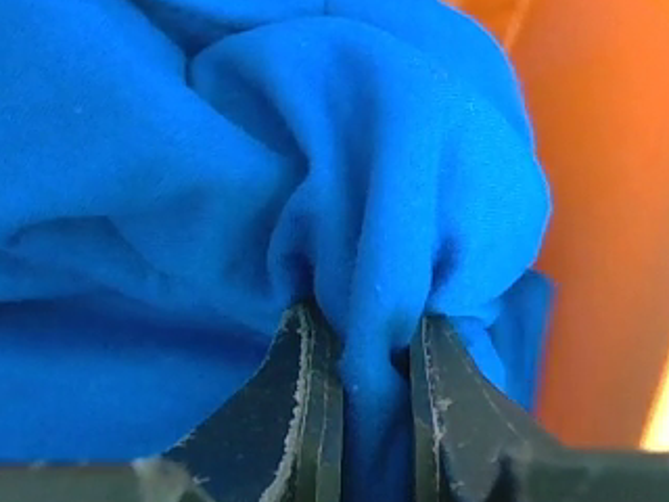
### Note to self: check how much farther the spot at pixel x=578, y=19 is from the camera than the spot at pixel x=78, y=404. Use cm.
5.7 cm.

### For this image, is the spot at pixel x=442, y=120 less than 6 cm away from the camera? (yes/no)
No.

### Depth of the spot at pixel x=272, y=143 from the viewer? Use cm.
12.8 cm.

